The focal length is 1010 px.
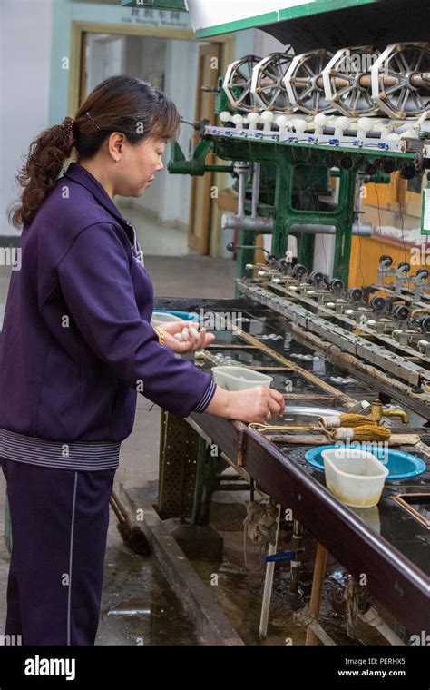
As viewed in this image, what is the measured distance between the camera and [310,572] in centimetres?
369

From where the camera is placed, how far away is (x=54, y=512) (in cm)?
209

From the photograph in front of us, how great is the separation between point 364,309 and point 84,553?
1592 mm

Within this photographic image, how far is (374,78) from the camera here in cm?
306

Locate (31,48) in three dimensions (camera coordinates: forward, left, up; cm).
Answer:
(1024, 187, 301)

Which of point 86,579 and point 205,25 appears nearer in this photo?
point 86,579

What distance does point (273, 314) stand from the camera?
12.7 ft

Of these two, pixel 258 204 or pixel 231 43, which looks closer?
pixel 258 204

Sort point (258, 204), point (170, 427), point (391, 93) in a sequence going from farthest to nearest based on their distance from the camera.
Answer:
point (258, 204) > point (170, 427) > point (391, 93)

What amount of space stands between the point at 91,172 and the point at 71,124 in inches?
4.2

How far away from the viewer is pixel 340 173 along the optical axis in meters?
4.38

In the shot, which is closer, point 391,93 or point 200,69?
point 391,93

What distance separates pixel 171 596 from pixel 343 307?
1.20 m

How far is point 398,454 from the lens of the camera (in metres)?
2.20

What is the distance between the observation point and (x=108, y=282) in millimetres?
1978

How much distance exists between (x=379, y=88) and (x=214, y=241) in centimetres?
841

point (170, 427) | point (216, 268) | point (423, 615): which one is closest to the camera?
point (423, 615)

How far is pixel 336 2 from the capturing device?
319 centimetres

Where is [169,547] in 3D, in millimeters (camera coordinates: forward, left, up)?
(3852, 175, -771)

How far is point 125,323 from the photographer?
1970 millimetres

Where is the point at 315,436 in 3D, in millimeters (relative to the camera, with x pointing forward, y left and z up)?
(2316, -230, -209)

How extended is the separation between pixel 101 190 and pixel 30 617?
3.01ft

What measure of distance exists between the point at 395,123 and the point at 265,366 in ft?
2.68
